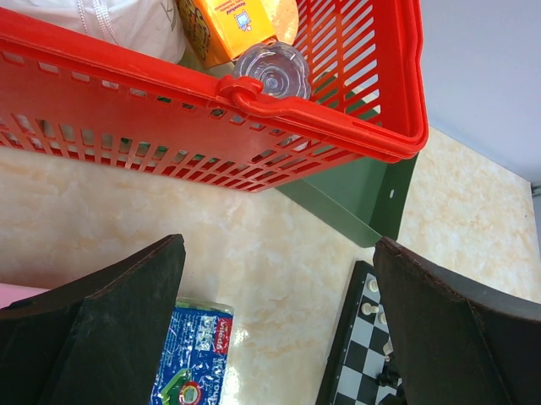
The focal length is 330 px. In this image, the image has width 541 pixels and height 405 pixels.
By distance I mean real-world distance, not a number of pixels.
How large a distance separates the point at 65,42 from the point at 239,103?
8.3 cm

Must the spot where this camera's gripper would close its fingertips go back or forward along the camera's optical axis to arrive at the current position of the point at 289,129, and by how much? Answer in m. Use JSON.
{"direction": "forward", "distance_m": 0.057}

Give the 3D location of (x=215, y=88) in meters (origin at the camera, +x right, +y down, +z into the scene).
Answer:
(-0.032, -0.062, 0.176)

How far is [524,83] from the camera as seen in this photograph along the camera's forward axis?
543 mm

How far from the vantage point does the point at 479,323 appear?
70 mm

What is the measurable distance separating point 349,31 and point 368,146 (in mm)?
175

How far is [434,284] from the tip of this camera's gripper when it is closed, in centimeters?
7.3

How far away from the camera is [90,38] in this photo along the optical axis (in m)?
0.154

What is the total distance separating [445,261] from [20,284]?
24.00 inches

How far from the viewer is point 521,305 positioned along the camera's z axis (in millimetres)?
75

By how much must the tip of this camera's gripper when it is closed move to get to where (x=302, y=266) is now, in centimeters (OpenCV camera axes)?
(3.6, 6.6, 29.5)

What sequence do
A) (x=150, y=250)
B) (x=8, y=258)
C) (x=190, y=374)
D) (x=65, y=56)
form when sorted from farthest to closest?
1. (x=8, y=258)
2. (x=190, y=374)
3. (x=65, y=56)
4. (x=150, y=250)

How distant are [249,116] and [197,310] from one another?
0.188 metres

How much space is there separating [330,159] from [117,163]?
0.727ft

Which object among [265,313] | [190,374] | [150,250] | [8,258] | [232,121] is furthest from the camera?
[265,313]

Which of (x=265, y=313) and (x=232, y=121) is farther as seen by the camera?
(x=265, y=313)

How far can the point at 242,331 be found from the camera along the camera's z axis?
1.262 feet

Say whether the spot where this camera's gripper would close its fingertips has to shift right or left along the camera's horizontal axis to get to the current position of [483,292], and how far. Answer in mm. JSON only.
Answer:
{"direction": "right", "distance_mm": 53}

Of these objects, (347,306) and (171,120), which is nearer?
(171,120)

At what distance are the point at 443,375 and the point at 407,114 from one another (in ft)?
0.675

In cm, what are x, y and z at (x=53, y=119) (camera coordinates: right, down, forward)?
(-16.6, -6.3, 24.6)

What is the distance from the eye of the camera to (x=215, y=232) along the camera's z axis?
40.1 centimetres

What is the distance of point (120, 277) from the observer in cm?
9.5

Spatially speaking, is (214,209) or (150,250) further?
(214,209)

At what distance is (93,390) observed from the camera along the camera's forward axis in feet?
0.261

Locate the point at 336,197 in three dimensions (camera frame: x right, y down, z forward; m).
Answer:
(0.092, -0.008, 0.499)

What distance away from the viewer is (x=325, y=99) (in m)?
0.362
